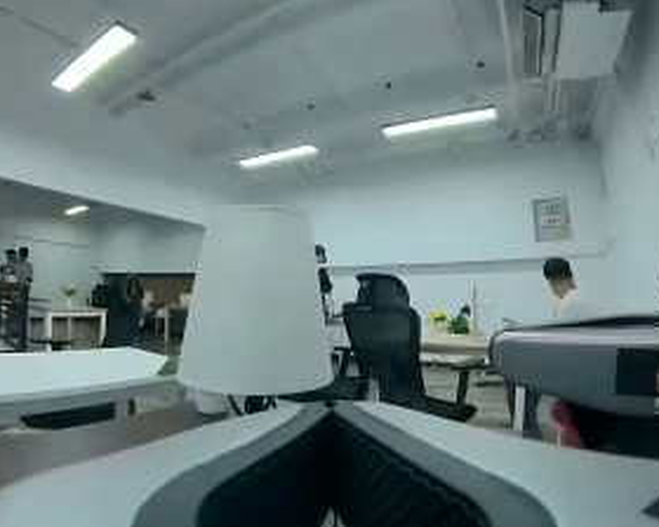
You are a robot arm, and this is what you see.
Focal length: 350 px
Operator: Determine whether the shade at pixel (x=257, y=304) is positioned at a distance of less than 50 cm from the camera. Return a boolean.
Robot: True
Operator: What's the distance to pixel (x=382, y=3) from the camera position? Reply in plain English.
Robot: Depth: 238 cm.
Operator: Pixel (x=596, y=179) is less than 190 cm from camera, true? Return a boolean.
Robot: False
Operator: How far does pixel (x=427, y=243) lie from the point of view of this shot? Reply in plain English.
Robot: The depth is 467 cm.
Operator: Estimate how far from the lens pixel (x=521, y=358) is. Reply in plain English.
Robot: About 13 cm from the camera.
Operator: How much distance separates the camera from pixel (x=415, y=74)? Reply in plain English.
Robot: 349 cm.
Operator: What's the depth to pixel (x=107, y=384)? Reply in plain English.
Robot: 95 cm or so.
